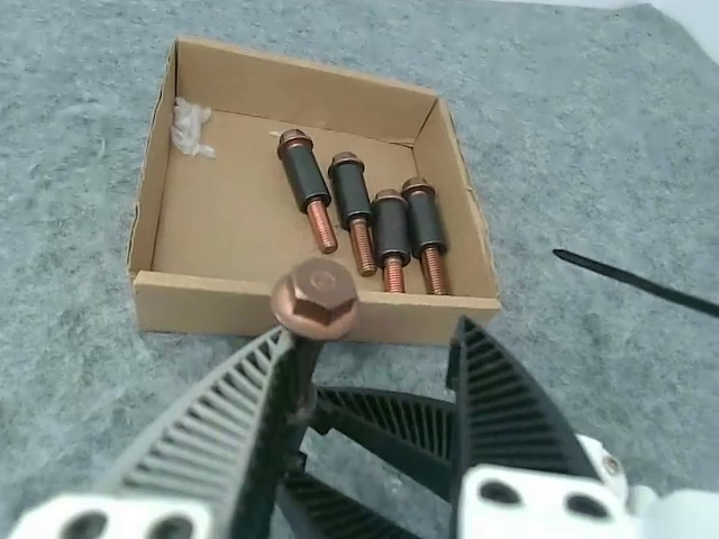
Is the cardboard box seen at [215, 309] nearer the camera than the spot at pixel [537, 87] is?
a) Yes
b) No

a

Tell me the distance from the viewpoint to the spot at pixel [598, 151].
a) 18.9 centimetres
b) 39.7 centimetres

b

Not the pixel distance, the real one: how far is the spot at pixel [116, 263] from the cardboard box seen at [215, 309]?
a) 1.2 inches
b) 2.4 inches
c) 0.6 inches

b

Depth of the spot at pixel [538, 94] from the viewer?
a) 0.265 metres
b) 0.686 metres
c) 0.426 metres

c

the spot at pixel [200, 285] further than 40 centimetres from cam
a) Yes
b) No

b

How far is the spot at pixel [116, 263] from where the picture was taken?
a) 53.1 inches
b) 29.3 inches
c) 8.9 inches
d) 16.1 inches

c

